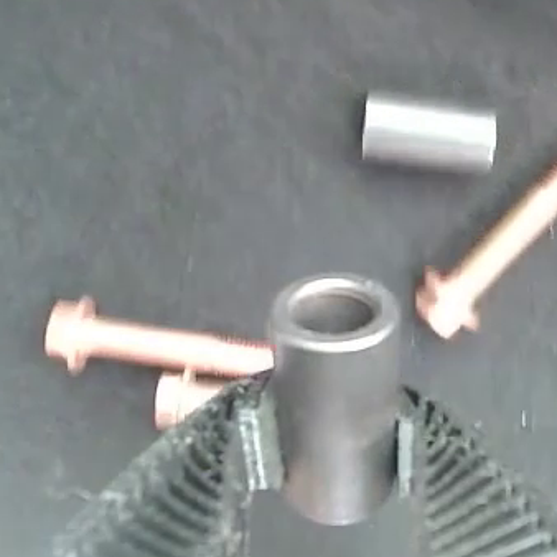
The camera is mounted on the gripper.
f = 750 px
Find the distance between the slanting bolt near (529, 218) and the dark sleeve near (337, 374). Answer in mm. 120 mm
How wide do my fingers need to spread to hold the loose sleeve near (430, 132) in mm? 17 mm
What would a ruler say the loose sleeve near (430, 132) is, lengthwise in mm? 36 mm
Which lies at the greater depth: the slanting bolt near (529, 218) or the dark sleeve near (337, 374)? The slanting bolt
